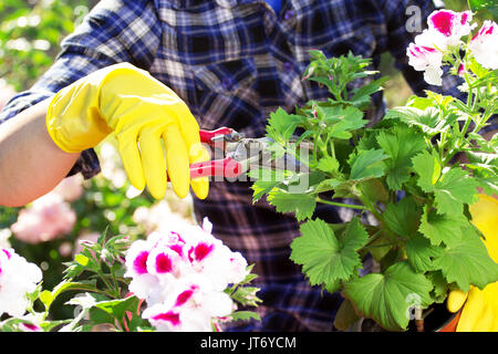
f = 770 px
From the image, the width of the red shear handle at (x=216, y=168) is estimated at two centimetres.
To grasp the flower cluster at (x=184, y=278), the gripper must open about eleven centimetres.
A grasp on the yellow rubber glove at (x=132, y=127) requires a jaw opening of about ten centimetres.
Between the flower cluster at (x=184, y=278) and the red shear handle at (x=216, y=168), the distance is twenty-five centimetres.
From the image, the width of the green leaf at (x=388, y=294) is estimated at nine centimetres.
